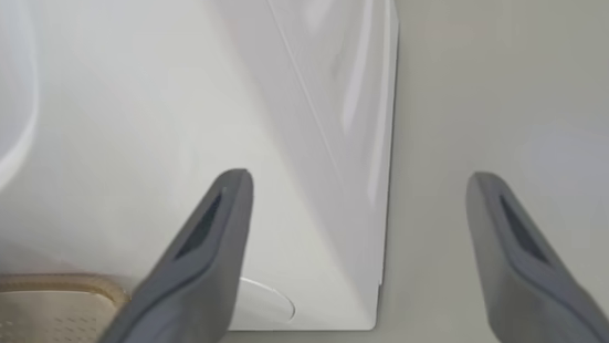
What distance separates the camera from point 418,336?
435 mm

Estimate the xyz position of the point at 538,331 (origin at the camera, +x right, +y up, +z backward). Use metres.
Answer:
(0.032, -0.021, -0.074)

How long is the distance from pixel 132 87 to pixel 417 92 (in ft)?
1.342

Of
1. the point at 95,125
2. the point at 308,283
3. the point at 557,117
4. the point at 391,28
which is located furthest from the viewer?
the point at 391,28

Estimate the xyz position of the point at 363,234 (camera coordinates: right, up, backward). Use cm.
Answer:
(4.5, -4.6, -41.5)

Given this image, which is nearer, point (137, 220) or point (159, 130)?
point (159, 130)

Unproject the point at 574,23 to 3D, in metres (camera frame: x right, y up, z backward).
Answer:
(0.312, 0.169, -0.590)

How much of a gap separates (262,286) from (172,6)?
231mm

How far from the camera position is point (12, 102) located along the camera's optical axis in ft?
0.952

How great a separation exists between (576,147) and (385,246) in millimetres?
200

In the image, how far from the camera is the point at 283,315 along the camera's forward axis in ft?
1.397

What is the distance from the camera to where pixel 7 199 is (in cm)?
34.9

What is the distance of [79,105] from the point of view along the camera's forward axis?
0.872ft

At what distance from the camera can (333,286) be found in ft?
1.229

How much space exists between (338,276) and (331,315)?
0.065 metres

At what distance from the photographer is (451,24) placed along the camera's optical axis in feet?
2.151

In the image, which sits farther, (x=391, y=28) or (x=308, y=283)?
(x=391, y=28)

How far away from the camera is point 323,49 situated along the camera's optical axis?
1.121 feet

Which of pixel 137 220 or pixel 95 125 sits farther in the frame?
pixel 137 220

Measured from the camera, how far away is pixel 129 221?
1.141 ft

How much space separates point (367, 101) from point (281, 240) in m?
0.179

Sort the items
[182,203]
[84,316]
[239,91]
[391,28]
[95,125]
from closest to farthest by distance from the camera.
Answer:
[239,91]
[95,125]
[182,203]
[84,316]
[391,28]

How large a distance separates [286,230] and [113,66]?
5.46 inches
